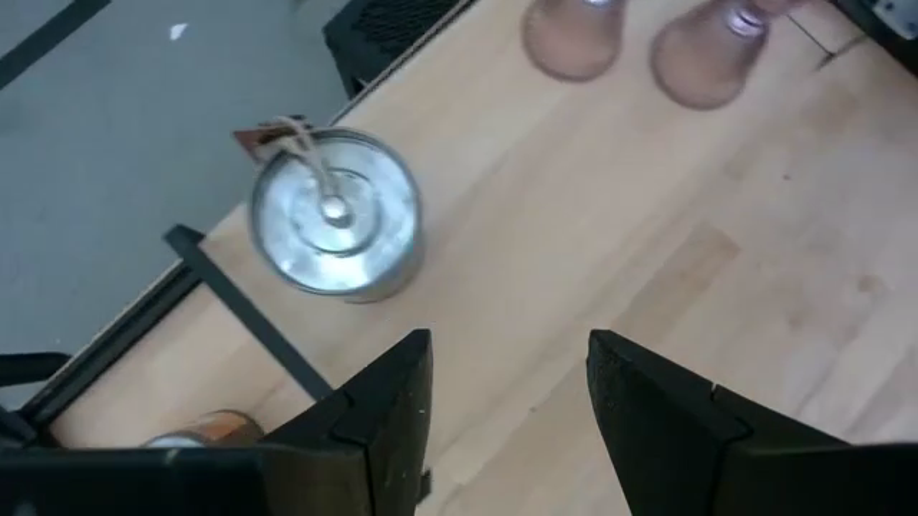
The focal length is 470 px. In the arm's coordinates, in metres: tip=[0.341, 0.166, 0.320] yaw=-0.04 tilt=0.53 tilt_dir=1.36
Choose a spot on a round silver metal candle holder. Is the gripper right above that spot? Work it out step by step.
Round silver metal candle holder: at (337, 212)
Where the gripper would land: (452, 344)
Error right in the image ≈ -0.056 m
Error up in the image ≈ 0.056 m
Image right, in the arm's axes = (cos(yaw), sin(yaw)) = (cos(-0.04), sin(-0.04)) = (0.999, -0.040)
Image up, in the arm's axes = (-sin(yaw), cos(yaw)) = (0.040, 0.999)
Move = error right × image right + error up × image up = -0.056 × (0.999, -0.040) + 0.056 × (0.040, 0.999) = (-0.054, 0.058) m
Target = tip + move = (0.341, 0.166) + (-0.054, 0.058) = (0.287, 0.224) m
Distance to move = √((-0.054)² + 0.058²) = 0.079 m
Lined up (within 0.02 m)? 0.079 ≥ 0.02, so no
